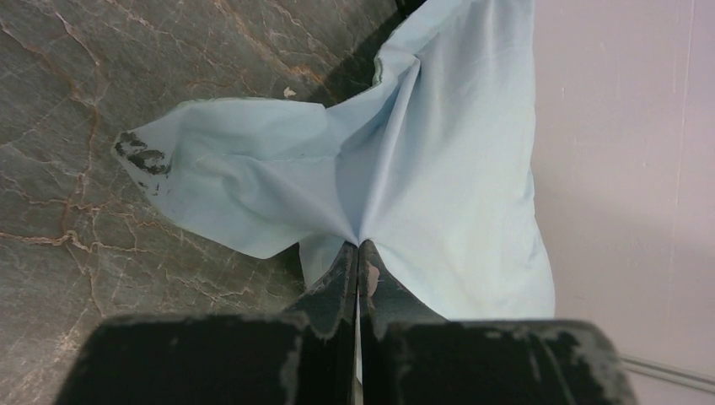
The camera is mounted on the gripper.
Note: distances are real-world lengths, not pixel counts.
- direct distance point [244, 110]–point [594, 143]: 0.550m
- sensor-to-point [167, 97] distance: 0.204m
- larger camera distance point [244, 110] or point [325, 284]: point [244, 110]
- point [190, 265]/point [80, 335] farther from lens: point [190, 265]
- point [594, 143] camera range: 0.549m
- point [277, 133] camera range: 0.195m
